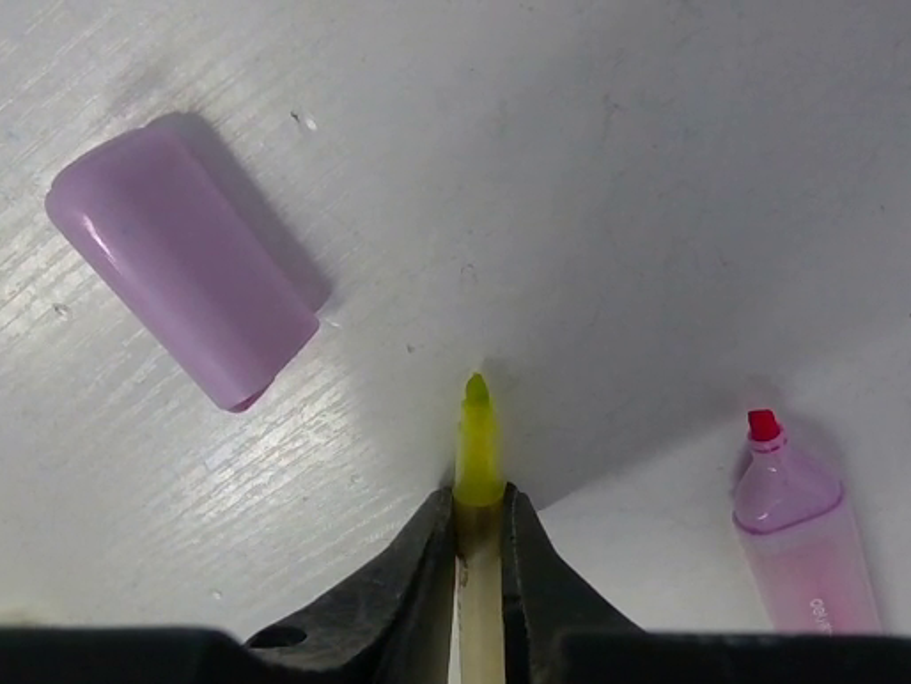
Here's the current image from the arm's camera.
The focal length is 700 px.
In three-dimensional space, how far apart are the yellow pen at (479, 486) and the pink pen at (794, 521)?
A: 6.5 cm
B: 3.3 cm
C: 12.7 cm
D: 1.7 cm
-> A
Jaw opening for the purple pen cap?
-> 2.2 cm.
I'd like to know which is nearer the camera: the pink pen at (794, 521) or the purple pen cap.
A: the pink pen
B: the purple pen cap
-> B
